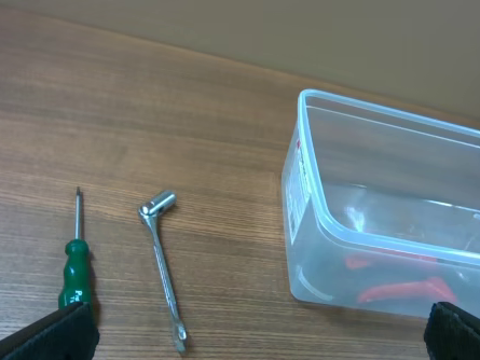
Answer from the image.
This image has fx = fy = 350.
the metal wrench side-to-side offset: left: 9 cm
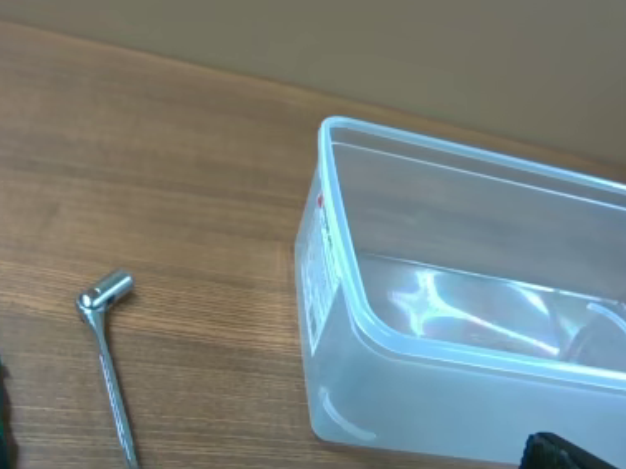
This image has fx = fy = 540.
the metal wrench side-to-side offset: left: 10 cm
